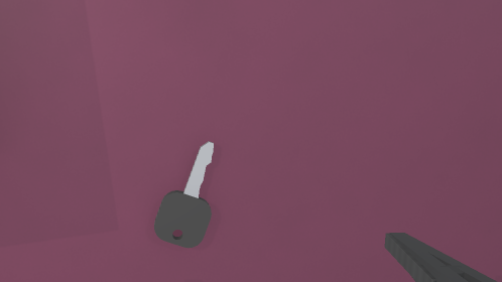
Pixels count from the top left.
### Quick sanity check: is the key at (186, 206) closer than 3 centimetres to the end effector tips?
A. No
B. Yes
A. No

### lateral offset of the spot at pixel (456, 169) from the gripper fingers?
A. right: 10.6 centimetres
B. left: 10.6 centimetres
A. right: 10.6 centimetres

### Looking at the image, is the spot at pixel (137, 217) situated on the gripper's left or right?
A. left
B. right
A. left

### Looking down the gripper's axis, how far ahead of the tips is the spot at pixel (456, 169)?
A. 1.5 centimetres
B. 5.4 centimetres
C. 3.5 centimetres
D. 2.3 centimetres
B. 5.4 centimetres

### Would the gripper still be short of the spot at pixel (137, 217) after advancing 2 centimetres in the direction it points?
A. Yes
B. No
A. Yes

